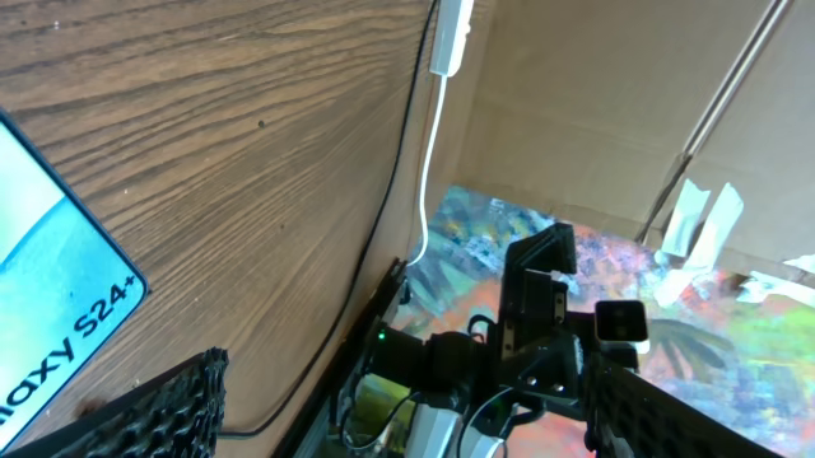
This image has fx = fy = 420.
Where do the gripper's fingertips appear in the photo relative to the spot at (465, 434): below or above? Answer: above
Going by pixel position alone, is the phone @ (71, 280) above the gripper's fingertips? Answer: yes
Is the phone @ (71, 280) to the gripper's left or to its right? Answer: left
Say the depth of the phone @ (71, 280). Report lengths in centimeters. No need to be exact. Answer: 13cm
